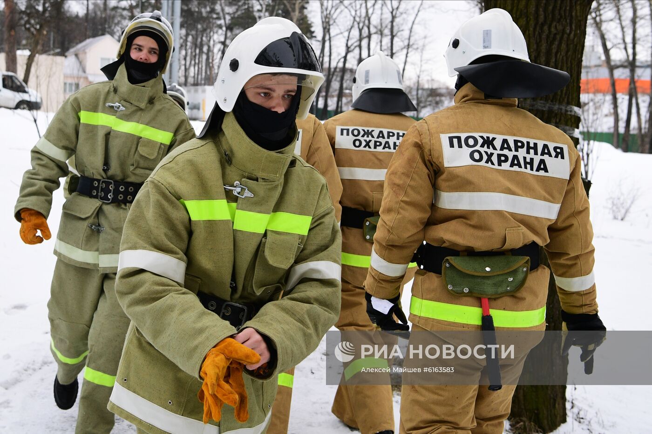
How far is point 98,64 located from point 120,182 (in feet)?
142

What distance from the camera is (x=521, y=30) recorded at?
12.2 feet

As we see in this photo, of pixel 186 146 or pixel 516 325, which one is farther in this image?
pixel 516 325

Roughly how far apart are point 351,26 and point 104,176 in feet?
104

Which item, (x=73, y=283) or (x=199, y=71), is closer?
(x=73, y=283)

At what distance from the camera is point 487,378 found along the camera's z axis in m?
2.60

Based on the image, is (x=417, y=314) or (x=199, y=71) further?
(x=199, y=71)

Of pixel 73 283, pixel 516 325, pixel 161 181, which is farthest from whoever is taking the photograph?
pixel 73 283

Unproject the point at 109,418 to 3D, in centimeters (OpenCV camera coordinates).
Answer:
(-121, 113, 322)

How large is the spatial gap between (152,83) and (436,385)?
2491 millimetres

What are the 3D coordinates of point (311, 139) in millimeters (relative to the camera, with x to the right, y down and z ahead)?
(-98, -520, 3848)

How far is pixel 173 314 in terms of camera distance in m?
1.82

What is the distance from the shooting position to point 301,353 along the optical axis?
6.42 ft

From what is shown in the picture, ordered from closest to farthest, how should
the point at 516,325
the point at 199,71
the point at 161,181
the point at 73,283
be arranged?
the point at 161,181, the point at 516,325, the point at 73,283, the point at 199,71

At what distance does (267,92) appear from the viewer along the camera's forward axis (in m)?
2.20

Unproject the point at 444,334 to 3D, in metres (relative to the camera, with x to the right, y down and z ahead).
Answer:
(0.52, 0.52, 2.54)

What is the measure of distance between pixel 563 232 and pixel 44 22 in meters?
33.9

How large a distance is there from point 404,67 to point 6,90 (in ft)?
72.2

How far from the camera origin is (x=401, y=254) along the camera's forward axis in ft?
8.83

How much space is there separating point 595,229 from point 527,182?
9939 millimetres

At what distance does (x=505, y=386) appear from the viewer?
264 cm

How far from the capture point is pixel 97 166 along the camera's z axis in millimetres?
3477

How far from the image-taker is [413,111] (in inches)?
174
